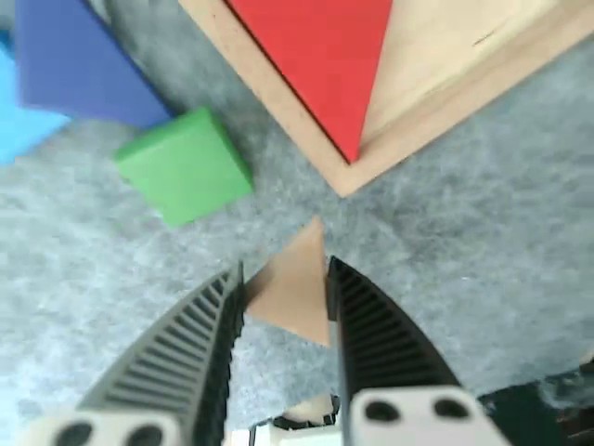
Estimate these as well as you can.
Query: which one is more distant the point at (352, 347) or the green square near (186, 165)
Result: The green square near (186, 165)
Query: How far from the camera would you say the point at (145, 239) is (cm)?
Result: 17.9 centimetres
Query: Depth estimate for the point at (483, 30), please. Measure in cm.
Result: 12.3 centimetres
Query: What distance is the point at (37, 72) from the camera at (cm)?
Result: 12.4 centimetres
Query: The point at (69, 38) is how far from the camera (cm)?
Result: 11.9 centimetres
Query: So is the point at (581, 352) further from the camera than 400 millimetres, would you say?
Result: No
